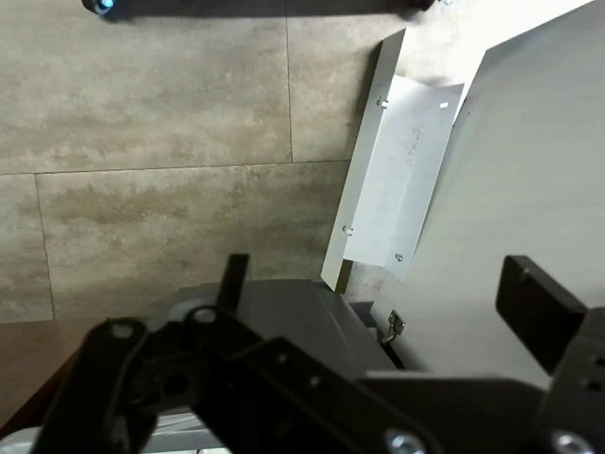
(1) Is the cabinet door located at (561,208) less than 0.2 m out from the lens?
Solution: No
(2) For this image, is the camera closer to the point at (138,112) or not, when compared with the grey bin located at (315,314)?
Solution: No
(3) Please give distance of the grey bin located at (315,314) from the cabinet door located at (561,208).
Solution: ~0.346 m
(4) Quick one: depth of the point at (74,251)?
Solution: ~0.833 m
